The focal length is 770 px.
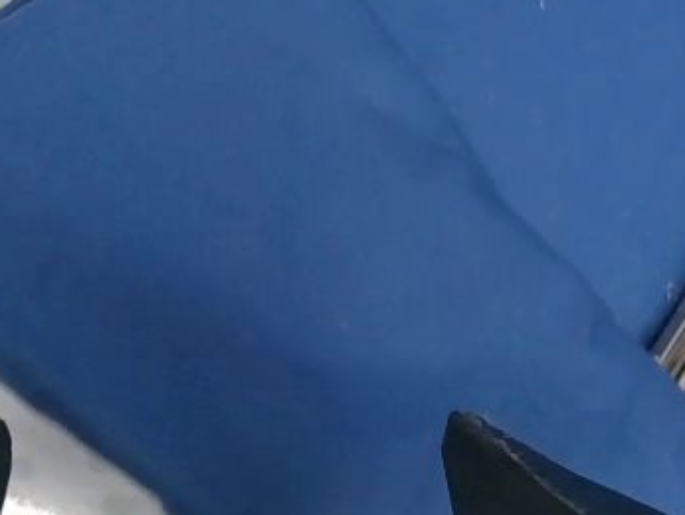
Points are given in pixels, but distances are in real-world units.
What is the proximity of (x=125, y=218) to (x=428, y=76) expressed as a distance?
116mm

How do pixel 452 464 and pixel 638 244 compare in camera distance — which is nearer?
pixel 452 464

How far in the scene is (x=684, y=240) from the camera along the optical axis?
1.016 feet

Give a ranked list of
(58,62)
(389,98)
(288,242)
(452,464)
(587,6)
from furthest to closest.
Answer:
(587,6), (389,98), (288,242), (58,62), (452,464)

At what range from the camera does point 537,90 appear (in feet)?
0.909

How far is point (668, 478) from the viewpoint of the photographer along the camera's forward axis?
0.257 meters

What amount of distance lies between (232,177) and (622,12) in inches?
6.58

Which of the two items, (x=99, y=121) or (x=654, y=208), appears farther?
(x=654, y=208)

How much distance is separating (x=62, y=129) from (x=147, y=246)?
3.6 centimetres

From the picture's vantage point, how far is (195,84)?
0.671 ft

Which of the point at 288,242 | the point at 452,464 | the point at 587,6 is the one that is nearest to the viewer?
the point at 452,464

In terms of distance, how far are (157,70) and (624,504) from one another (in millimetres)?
153

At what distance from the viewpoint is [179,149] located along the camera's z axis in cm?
20.2

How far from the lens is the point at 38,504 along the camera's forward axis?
0.216 metres

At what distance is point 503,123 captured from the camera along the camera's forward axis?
272mm

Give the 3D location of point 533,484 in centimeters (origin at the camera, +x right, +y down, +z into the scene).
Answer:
(2.6, 3.1, 10.6)

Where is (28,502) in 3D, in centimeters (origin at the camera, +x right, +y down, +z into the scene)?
(-9.2, 7.2, 21.5)

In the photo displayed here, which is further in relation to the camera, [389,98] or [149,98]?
[389,98]

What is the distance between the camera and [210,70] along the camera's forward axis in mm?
207

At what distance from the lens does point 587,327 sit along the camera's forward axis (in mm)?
263

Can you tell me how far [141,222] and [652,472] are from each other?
0.181 meters

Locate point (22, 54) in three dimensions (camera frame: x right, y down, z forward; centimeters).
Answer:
(-7.8, -4.9, 18.3)

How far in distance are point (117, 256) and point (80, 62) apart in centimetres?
4.9
